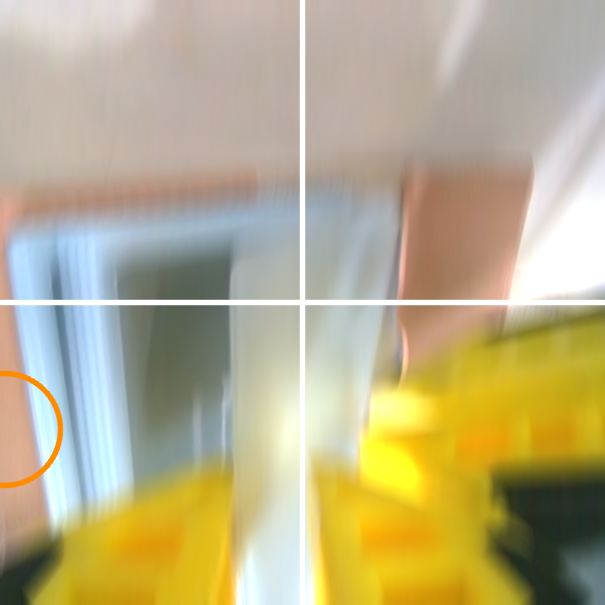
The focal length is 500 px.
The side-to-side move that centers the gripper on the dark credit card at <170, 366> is 18 mm to the left.
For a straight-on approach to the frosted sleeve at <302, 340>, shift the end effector 6 mm to the right and 22 mm up.
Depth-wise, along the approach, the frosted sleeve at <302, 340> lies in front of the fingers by 16 mm.
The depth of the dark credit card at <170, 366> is 87 mm.
